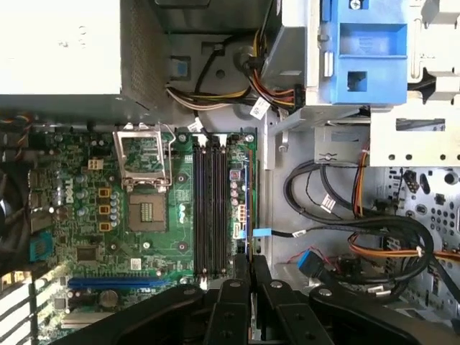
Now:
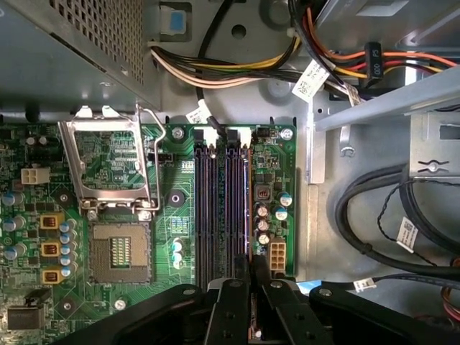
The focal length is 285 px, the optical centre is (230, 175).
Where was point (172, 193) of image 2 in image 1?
[179, 175]
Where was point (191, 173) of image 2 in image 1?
[190, 163]
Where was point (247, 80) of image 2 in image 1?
[225, 105]
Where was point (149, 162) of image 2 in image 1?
[164, 156]
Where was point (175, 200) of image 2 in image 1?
[180, 180]
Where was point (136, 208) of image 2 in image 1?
[156, 184]
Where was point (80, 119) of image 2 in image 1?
[125, 130]
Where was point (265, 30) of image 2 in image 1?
[237, 73]
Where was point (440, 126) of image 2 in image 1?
[331, 133]
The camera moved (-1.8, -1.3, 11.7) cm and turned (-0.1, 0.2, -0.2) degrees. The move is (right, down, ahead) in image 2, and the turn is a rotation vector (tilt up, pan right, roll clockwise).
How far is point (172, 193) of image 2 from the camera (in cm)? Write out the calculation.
In image 1: (179, 175)
Lens distortion: small
Corrected for the turn = (179, 175) rotated by (0.1, -0.2, 0.2) degrees = (178, 174)
Disparity in y = 174 - 193 = -19 px
Pixels from centre = 174 - 175 = -1 px
Depth = (focal length * move down - pixels from centre * move ahead) / disparity = (285 * (-1.3) - (-1) * 11.7) / (-19) = (-370.5 - (-11.7)) / (-19) = -358.8 / (-19) = 18.9 cm
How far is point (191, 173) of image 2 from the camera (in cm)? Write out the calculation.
In image 1: (190, 163)
Lens distortion: small
Corrected for the turn = (190, 163) rotated by (0.1, -0.2, 0.2) degrees = (189, 162)
Disparity in y = 162 - 173 = -11 px
Pixels from centre = 162 - 175 = -13 px
Depth = (focal length * move down - pixels from centre * move ahead) / disparity = (285 * (-1.3) - (-13) * 11.7) / (-11) = (-370.5 - (-152.1)) / (-11) = -218.4 / (-11) = 19.9 cm
